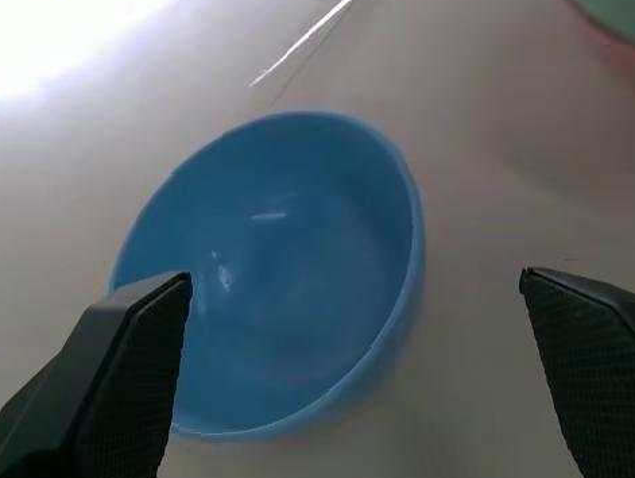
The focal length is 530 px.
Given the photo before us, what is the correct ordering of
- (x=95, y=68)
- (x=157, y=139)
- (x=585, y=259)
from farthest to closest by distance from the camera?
(x=95, y=68) > (x=157, y=139) > (x=585, y=259)

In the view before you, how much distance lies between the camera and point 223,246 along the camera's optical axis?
245 mm

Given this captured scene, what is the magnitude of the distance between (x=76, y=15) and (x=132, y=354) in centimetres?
57.0

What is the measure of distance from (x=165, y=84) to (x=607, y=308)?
36.3cm

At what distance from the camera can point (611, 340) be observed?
7.4cm

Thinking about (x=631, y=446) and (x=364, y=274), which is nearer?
(x=631, y=446)

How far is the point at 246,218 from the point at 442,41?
133 millimetres

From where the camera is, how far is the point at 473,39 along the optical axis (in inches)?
10.22

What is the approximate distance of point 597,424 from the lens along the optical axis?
3.06 inches

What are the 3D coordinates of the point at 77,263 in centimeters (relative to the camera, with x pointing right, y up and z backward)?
(-14.9, -1.6, -32.8)

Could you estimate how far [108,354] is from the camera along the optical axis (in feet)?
0.220

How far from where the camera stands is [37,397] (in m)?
0.062

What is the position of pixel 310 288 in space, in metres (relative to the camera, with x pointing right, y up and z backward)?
(-0.003, -0.021, -0.225)

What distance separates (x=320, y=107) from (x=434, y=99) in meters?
0.066

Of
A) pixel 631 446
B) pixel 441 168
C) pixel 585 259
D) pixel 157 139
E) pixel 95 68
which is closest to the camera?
pixel 631 446

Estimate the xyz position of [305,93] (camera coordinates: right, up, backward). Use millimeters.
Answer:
(-7, 81, -302)

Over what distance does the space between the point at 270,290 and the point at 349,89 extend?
12.0cm

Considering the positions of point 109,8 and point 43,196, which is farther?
point 109,8

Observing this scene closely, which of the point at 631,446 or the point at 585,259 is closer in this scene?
the point at 631,446

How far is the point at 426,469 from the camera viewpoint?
170mm

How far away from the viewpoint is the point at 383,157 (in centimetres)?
20.2

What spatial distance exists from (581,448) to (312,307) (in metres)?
0.145

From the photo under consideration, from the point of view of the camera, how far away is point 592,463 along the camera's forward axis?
7.9 centimetres
